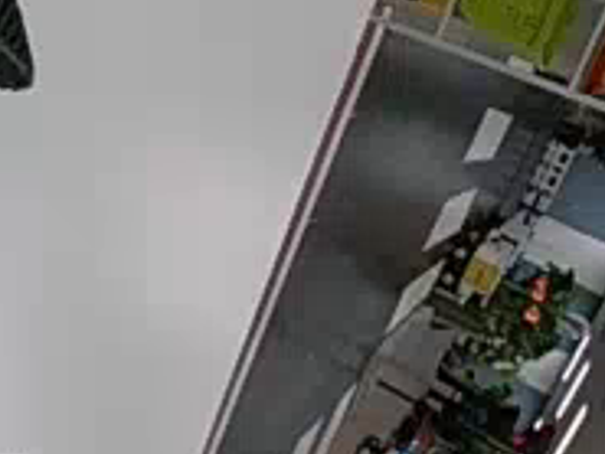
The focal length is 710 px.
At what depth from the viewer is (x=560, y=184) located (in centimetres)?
1097.2

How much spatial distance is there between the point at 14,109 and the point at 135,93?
76 mm

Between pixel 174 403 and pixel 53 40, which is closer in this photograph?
pixel 53 40

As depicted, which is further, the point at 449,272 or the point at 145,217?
the point at 449,272

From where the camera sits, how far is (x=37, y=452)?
1.396 feet

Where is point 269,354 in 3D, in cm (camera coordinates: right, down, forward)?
(-16.7, 66.1, 362.7)

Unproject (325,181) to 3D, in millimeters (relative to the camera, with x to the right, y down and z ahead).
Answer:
(107, -205, 3279)

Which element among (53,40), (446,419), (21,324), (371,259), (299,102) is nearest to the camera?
(53,40)

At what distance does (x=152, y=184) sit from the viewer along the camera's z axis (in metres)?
0.410

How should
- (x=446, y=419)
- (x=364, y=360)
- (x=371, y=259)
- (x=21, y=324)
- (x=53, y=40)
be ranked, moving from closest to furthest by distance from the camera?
(x=53, y=40) < (x=21, y=324) < (x=371, y=259) < (x=364, y=360) < (x=446, y=419)

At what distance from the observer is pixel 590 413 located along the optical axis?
8338 millimetres

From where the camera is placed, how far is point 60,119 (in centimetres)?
32.1

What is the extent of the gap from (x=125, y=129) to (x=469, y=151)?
19.800 ft

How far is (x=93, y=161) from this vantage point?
0.354 m

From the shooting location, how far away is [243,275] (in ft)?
1.951

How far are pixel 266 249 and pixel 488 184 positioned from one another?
784.7 centimetres

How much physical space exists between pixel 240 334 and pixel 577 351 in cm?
937.0

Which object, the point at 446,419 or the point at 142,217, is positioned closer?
the point at 142,217

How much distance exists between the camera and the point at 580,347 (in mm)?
9224

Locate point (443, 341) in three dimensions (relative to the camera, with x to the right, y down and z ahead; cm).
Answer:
(175.5, 143.5, 873.0)

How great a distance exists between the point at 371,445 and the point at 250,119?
26.480 feet

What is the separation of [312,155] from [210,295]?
0.492ft

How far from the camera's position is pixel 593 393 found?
851.4 centimetres
